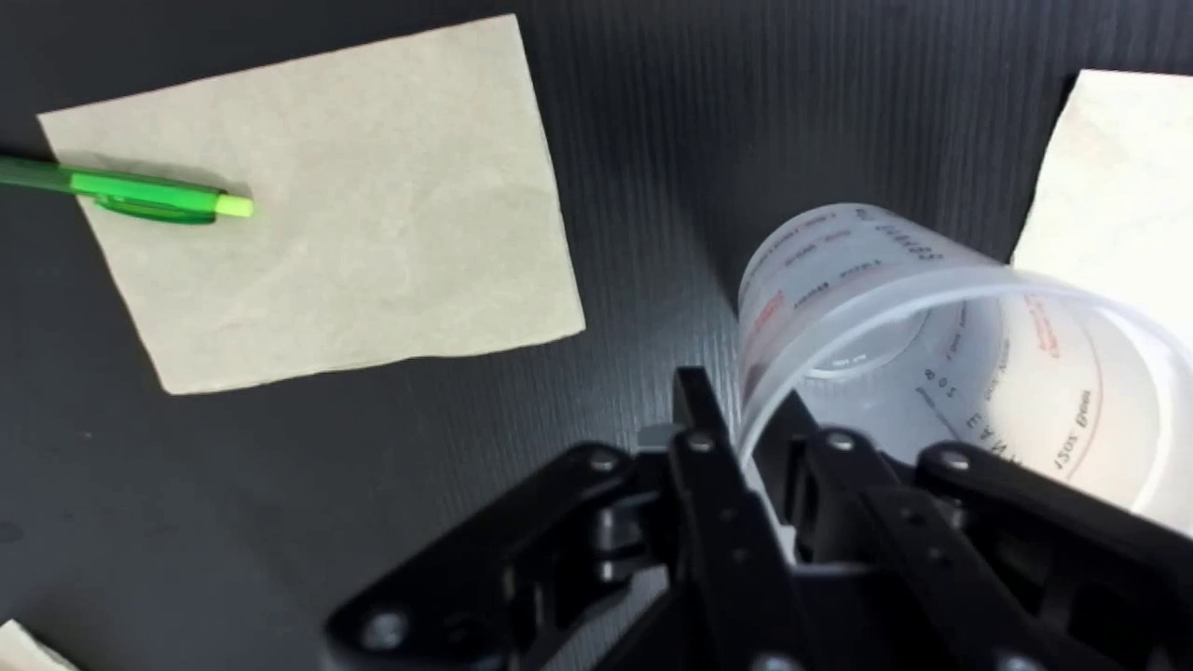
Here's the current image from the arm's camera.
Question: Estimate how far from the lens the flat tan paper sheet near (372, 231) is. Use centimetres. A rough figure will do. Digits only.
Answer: 23

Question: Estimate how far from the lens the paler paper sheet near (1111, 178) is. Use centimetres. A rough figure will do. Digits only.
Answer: 21

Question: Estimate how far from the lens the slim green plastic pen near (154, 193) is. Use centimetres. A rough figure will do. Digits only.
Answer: 23

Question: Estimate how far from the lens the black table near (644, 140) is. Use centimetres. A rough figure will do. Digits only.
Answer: 22

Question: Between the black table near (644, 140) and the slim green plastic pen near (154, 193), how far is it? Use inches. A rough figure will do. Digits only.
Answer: 6

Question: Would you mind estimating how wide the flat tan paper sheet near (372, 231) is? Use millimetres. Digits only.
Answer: 106

